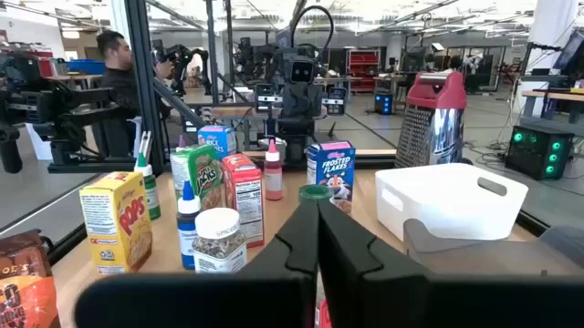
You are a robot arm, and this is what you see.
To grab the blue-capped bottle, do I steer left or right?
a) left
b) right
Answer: a) left
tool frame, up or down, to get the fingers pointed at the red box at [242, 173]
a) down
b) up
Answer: a) down
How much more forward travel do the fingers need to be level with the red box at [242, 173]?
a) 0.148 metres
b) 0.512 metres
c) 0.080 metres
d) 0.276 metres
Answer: d) 0.276 metres
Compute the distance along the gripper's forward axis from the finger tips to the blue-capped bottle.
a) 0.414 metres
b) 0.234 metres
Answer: b) 0.234 metres
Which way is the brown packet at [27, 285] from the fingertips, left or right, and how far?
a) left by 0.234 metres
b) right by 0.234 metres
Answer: a) left by 0.234 metres
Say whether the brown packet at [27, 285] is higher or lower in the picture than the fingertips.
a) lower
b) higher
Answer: a) lower
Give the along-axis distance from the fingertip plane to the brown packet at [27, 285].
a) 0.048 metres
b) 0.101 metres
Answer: b) 0.101 metres
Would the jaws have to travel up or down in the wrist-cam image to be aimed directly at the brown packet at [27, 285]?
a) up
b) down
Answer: b) down
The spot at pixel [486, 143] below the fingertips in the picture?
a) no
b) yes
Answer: a) no
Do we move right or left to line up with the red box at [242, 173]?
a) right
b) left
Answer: b) left
